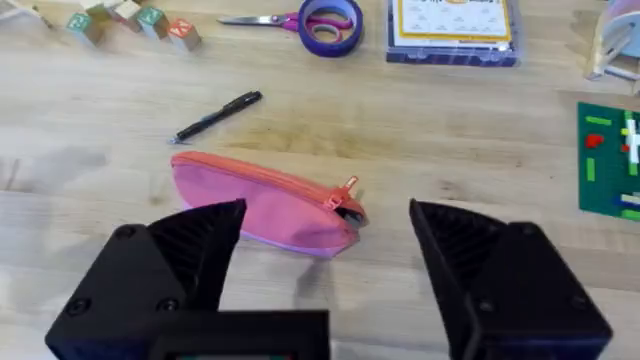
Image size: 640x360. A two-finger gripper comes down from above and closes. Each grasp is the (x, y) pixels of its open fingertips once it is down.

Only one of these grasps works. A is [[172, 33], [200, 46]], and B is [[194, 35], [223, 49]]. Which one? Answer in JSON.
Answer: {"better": "A", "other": "finger_hits_object"}

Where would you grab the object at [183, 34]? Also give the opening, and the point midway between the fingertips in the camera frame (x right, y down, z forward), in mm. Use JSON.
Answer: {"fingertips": [[177, 55], [196, 25]], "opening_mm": 60, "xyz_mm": [-208, -205, 556]}

